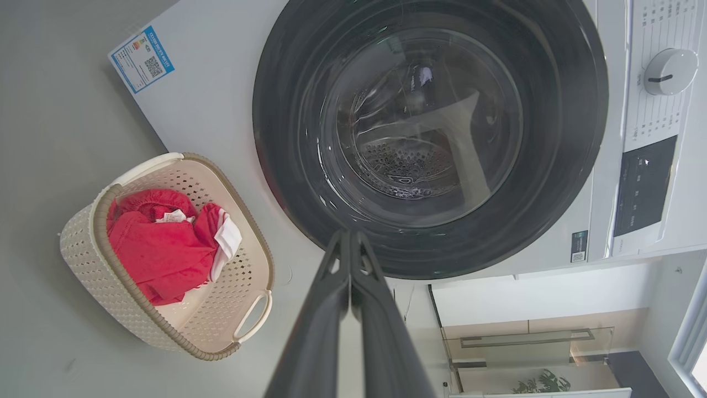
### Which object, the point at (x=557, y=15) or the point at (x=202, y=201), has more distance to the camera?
point at (x=202, y=201)

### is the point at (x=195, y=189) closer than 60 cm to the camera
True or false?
true

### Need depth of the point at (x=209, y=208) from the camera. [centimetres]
38.6

